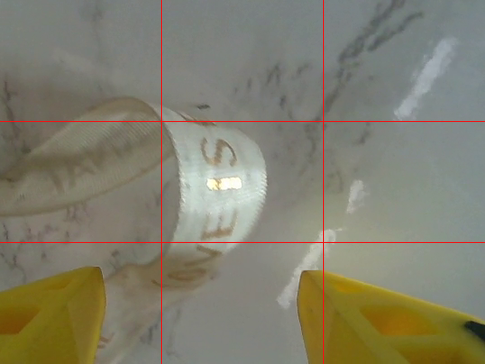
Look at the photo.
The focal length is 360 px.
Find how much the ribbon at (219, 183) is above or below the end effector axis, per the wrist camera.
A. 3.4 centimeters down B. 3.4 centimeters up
B. 3.4 centimeters up
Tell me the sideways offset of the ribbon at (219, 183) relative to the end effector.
0.4 centimeters to the right.
